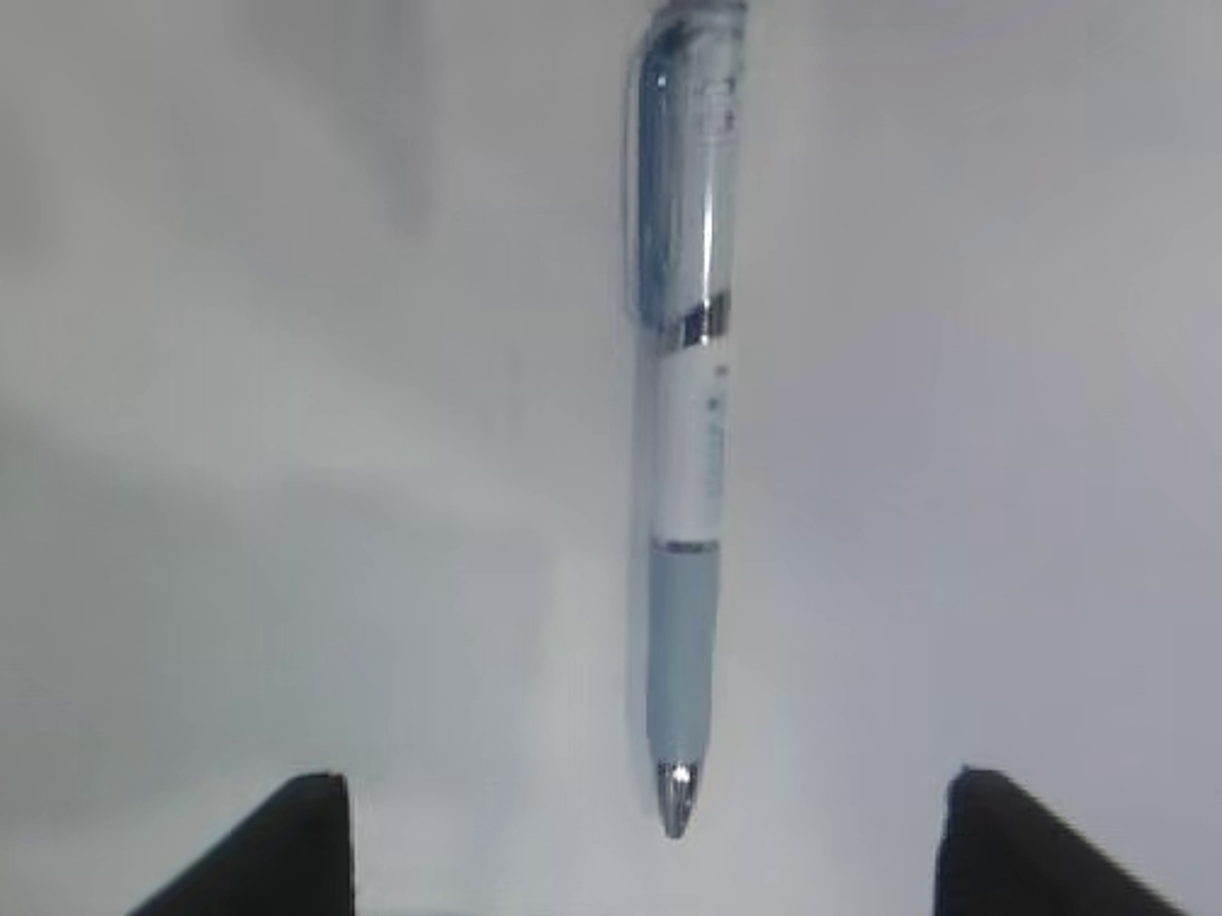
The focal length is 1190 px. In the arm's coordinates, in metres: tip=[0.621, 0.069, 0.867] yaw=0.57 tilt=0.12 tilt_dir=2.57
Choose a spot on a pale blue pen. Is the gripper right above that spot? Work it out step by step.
Pale blue pen: pixel (693, 54)
Going straight down, the gripper lands at: (661, 603)
Gap right in the picture ~ 0.003 m
Gap up in the picture ~ 0.086 m
Picture right, in the arm's axes = (cos(yaw), sin(yaw)) = (cos(0.57), sin(0.57)) = (0.842, 0.540)
Picture up, in the arm's axes = (-sin(yaw), cos(yaw)) = (-0.540, 0.842)
Move = gap right * picture right + gap up * picture up = 0.003 * (0.842, 0.540) + 0.086 * (-0.540, 0.842) = (-0.044, 0.074) m
Target = tip + move = (0.621, 0.069) + (-0.044, 0.074) = (0.577, 0.143) m
Length of the move = sqrt((-0.044)**2 + 0.074**2) = 0.086 m
Lined up (within 0.02 m)? 0.086 >= 0.02, so no
